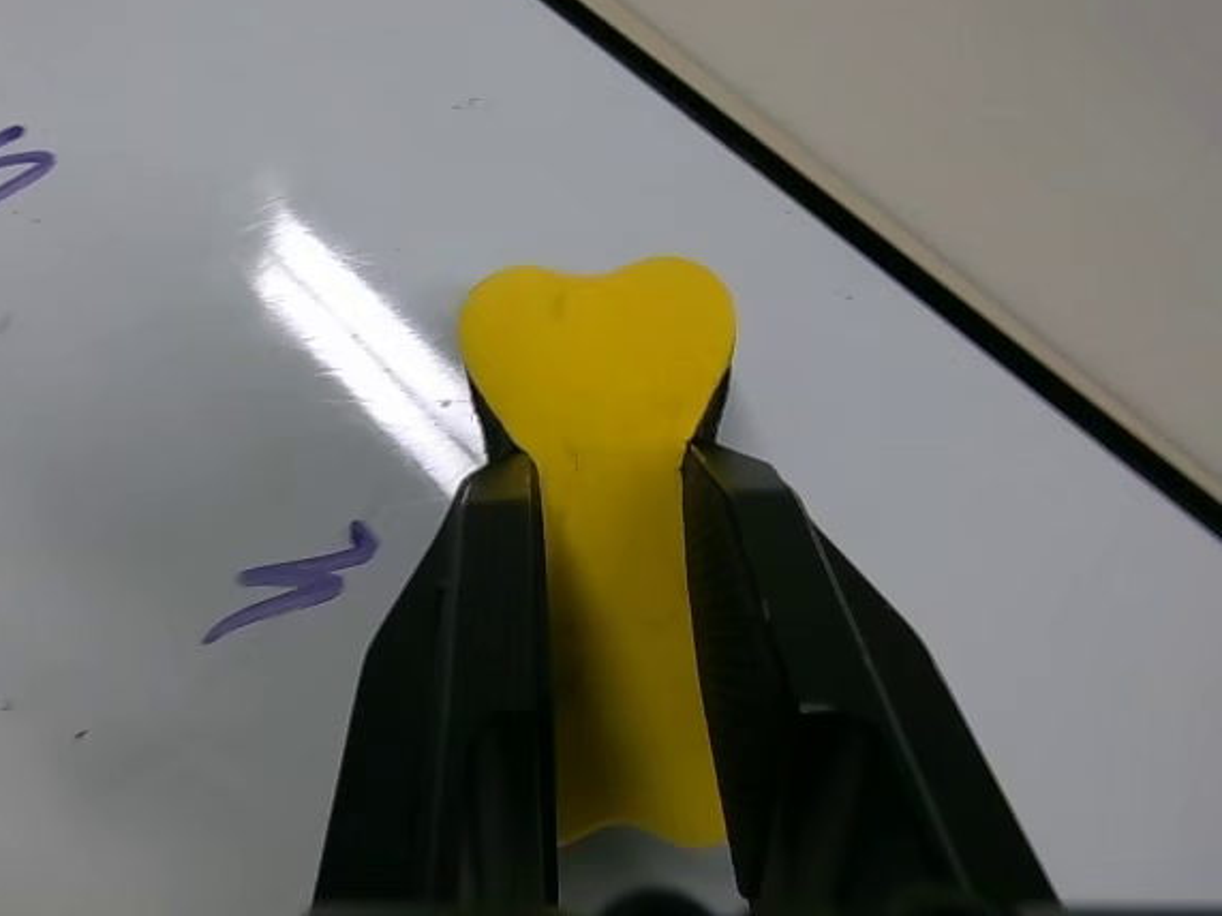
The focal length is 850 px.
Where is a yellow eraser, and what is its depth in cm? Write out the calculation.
Location: (602, 371)
Edges: (597, 277), (597, 827)
Span in pixels = 827 - 277 = 550 px
Physical span ≈ 6.5 cm
Distance from the camera = focal length × physical span / span in pixels = 850 × 6.5 / 550 = 10.0 cm
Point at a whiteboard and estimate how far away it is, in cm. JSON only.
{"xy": [135, 390], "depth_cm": 13.6}
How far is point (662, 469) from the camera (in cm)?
10.0
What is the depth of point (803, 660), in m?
0.064
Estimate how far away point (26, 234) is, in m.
0.145
